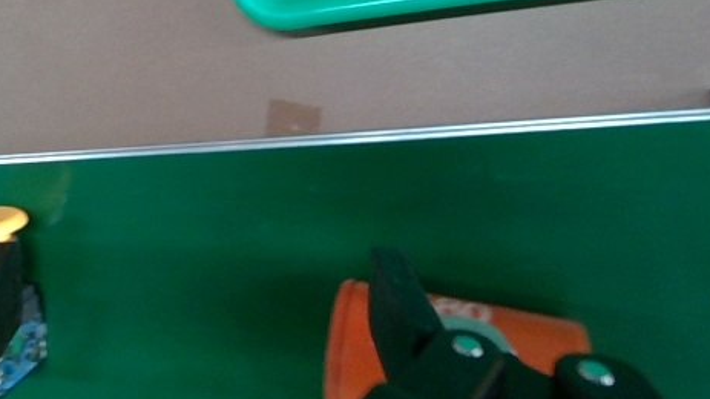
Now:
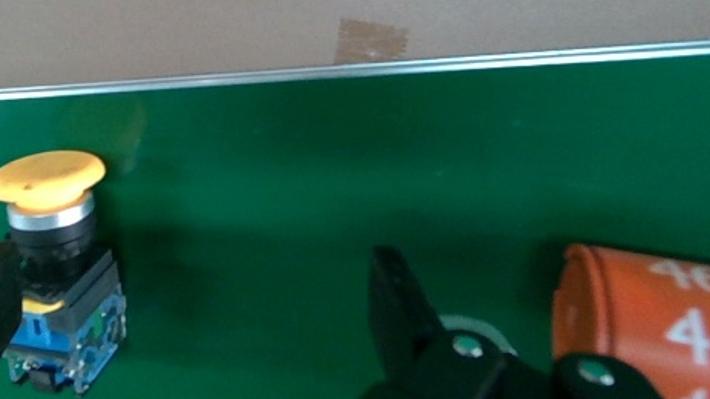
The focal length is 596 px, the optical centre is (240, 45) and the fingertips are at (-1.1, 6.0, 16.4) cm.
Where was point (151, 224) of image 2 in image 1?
[67, 266]
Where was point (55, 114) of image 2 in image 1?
out of view
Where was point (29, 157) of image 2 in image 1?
out of view
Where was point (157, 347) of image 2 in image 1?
[67, 366]
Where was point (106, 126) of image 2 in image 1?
[37, 187]
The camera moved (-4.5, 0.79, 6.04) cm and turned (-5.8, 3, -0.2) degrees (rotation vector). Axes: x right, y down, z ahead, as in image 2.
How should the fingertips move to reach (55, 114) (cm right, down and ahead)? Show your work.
Same point in image 1: out of view, so can't triangulate
Estimated depth ≈ 22.5 cm
Right of the camera = (x − centre x) × depth ÷ focal length = (55 − 240) × 22.5 ÷ 596 = -7.0 cm
Down from the camera = (y − centre y) × depth ÷ focal length = (114 − 45) × 22.5 ÷ 596 = 2.6 cm
From the fingertips = (right, down, depth) − fingertips = (-7.0, 2.6, 22.5) − (-1.1, 6.0, 16.4) = (-5.9, -3.4, 6.1) cm
Between the fingers? no
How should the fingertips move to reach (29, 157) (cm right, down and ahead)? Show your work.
Same point in image 1: out of view, so can't triangulate
Estimated depth ≈ 22.4 cm
Right of the camera = (x − centre x) × depth ÷ focal length = (29 − 240) × 22.4 ÷ 596 = -7.9 cm
Down from the camera = (y − centre y) × depth ÷ focal length = (157 − 45) × 22.4 ÷ 596 = 4.2 cm
From the fingertips = (right, down, depth) − fingertips = (-7.9, 4.2, 22.4) − (-1.1, 6.0, 16.4) = (-6.8, -1.8, 6.0) cm
Between the fingers? no
